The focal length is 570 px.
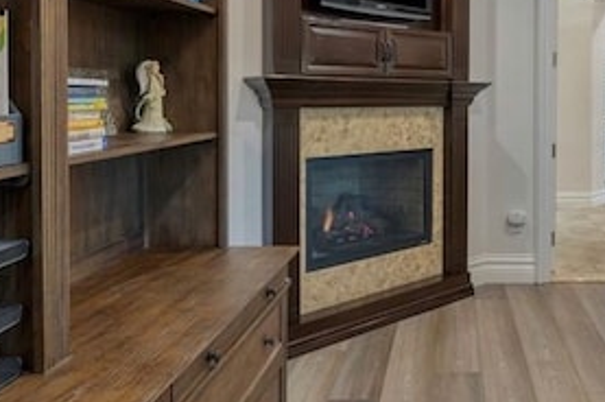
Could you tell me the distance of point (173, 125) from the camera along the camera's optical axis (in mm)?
2203

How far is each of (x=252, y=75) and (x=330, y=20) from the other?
50cm

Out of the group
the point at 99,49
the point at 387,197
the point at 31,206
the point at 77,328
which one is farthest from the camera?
the point at 387,197

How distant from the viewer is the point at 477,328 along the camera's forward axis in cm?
312

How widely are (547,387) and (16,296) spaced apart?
206cm

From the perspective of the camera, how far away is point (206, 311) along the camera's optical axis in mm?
1666

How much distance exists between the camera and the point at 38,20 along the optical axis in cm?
125

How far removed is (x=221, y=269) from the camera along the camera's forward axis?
1.99m

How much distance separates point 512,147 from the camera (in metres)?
3.64

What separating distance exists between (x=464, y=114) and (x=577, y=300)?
138 cm

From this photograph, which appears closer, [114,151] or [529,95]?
[114,151]

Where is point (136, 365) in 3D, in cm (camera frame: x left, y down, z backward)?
(32, 33, -139)

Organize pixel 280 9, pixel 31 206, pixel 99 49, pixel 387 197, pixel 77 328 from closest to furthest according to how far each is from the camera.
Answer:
1. pixel 31 206
2. pixel 77 328
3. pixel 99 49
4. pixel 280 9
5. pixel 387 197

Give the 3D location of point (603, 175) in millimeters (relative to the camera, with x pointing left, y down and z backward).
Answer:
(-3654, -265, -6331)

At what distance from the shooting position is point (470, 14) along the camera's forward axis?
11.3 feet

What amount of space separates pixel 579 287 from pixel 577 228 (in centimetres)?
176

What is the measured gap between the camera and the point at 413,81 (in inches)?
124

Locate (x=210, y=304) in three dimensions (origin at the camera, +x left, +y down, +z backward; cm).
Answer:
(22, 26, -171)

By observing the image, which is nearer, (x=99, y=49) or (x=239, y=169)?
(x=99, y=49)

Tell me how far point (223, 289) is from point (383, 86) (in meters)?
1.66

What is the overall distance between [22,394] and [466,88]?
106 inches

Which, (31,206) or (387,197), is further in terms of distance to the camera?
(387,197)

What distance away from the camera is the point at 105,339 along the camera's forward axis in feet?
5.03
